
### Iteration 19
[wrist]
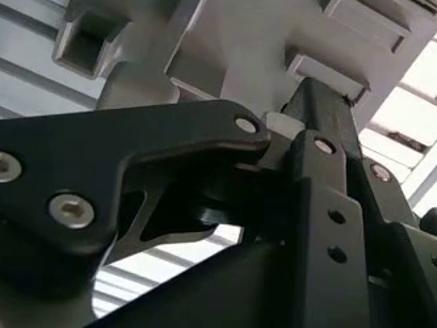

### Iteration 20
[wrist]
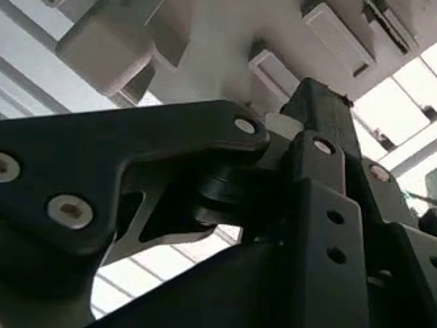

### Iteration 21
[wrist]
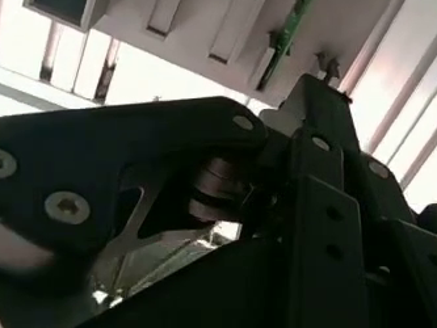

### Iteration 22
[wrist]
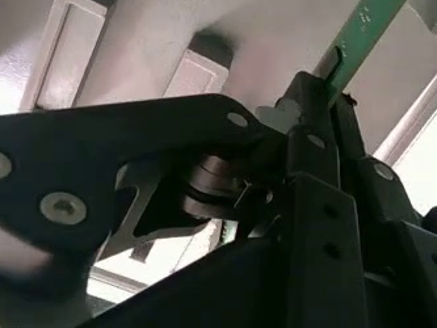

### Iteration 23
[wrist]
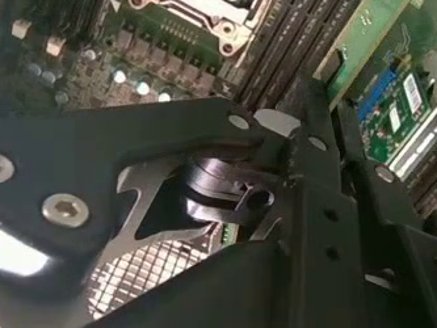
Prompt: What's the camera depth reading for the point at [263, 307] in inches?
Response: around 3.1 in

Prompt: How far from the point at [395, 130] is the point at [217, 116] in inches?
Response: around 5.9 in

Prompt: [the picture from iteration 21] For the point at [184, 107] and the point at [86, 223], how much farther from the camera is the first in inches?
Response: around 1.4 in

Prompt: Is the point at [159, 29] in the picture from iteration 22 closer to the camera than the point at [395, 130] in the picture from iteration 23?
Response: yes

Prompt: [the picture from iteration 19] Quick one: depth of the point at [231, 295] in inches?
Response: around 3.1 in

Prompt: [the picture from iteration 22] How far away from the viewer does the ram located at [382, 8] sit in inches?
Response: around 5.9 in

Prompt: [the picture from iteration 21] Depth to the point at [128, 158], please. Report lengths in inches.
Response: around 3.7 in

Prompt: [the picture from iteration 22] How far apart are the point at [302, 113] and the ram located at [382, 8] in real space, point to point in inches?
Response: around 1.8 in

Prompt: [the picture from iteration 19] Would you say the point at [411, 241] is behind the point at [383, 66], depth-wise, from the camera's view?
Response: no

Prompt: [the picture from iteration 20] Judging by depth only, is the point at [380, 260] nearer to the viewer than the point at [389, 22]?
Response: yes

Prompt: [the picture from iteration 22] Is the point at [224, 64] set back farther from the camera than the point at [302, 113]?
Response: yes

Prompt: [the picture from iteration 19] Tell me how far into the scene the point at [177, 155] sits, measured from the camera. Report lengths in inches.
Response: around 4.0 in

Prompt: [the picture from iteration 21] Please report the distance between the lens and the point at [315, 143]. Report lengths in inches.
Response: around 4.9 in

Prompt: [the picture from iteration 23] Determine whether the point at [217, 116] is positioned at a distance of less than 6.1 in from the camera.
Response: yes

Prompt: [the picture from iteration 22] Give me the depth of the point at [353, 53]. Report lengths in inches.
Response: around 6.0 in

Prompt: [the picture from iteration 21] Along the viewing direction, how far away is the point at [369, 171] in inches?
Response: around 5.0 in

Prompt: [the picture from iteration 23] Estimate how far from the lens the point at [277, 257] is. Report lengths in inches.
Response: around 3.5 in

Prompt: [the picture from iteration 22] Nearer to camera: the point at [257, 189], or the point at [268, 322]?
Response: the point at [268, 322]

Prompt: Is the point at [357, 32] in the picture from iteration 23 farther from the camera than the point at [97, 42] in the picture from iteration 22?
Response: no

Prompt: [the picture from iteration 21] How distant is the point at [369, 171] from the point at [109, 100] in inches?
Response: around 11.4 in

